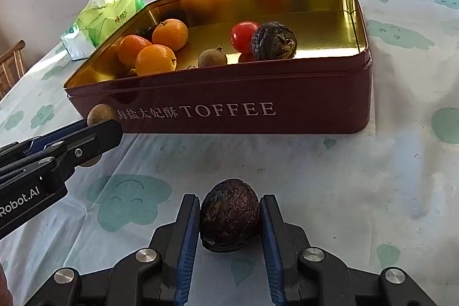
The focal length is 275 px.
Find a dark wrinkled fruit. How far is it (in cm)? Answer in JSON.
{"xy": [229, 220], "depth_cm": 10.5}
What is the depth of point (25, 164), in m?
0.106
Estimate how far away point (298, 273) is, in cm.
7.4
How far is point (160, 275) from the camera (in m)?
0.073
